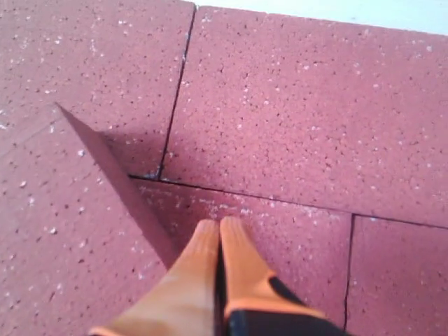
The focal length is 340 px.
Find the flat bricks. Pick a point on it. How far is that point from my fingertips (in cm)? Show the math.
Where the fingertips would meet: at (221, 244), depth ≈ 12.0 cm
Flat bricks: at (315, 119), depth ≈ 20.5 cm
Forward = object depth - fingertip depth = 20.5 - 12.0 = 8.5 cm
Right of the fingertips ≈ 5.5 cm
Down from the fingertips ≈ -5.2 cm
Total distance = √(forward² + right² + down²) = √(8.5² + 5.5² + (-5.2)²) = 11.4 cm
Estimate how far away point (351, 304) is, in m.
0.181
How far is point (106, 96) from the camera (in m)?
0.212
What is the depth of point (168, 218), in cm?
19.4
